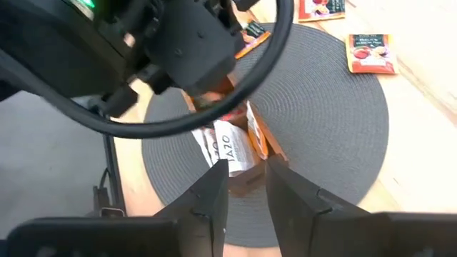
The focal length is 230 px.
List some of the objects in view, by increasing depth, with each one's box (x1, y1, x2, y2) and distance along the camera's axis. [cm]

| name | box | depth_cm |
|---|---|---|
| wooden box | [183, 78, 288, 197] | 27.1 |
| orange tea packet | [246, 101, 268, 160] | 27.4 |
| round gray placemat | [142, 25, 388, 247] | 31.7 |
| orange tea packet | [346, 34, 398, 74] | 34.0 |

